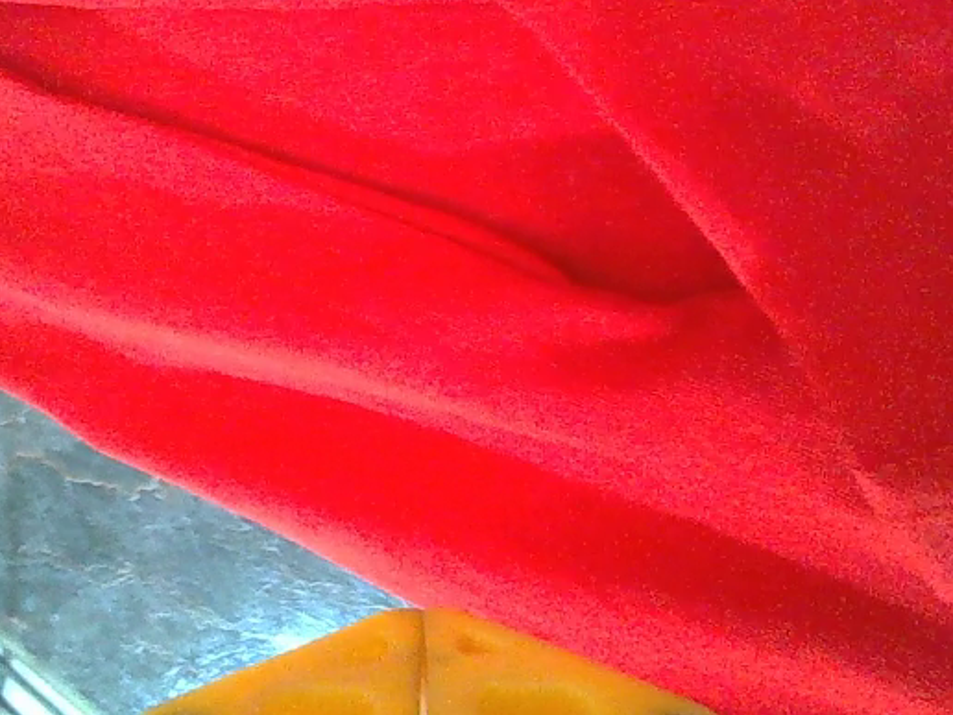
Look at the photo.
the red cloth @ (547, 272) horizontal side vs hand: right
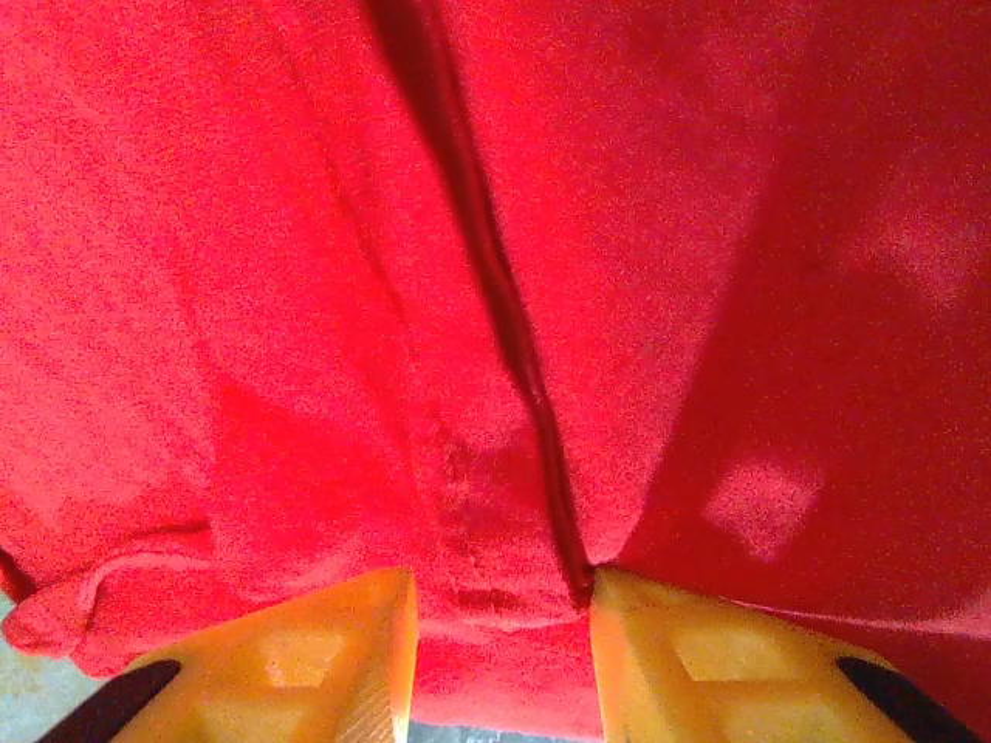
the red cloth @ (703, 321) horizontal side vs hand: right
